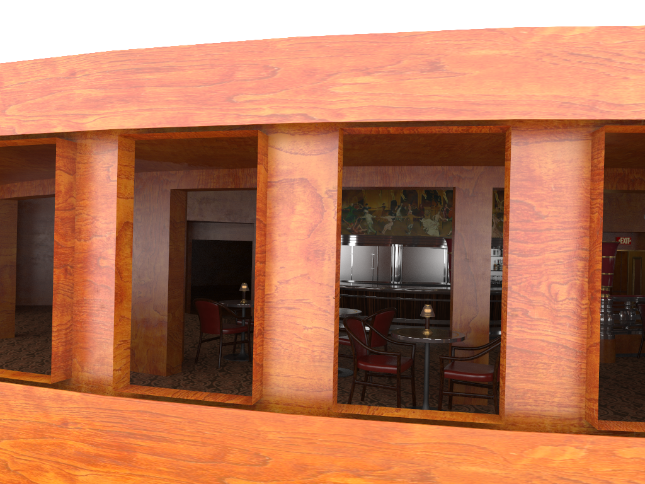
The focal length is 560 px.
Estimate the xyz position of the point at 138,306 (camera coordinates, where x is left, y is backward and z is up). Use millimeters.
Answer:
(2068, -6290, -640)

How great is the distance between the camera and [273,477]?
9.27 ft

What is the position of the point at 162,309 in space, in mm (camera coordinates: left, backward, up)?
(1764, -6148, -660)

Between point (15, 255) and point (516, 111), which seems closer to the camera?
point (516, 111)

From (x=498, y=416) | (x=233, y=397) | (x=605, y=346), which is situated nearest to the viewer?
(x=498, y=416)

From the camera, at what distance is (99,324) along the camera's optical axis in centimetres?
335

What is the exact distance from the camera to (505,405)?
284 centimetres

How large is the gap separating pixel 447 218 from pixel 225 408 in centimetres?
1260

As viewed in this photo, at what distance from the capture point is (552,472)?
2.61m

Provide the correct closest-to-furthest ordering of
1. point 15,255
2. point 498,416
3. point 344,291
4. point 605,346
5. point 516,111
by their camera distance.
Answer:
point 516,111
point 498,416
point 605,346
point 15,255
point 344,291

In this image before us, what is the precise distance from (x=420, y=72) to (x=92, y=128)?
181cm

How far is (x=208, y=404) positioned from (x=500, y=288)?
1014cm

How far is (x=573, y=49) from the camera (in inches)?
102

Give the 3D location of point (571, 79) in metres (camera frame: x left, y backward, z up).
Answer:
(-1.16, -2.60, 0.79)

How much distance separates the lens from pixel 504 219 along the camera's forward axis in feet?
9.22

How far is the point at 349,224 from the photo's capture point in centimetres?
1473

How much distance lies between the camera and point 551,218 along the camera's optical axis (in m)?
2.82

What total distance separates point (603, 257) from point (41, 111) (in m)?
6.94

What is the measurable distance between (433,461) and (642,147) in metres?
2.98

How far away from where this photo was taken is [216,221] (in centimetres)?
1392

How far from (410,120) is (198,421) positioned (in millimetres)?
1882

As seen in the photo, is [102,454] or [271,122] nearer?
[271,122]

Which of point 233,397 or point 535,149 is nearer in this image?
point 535,149
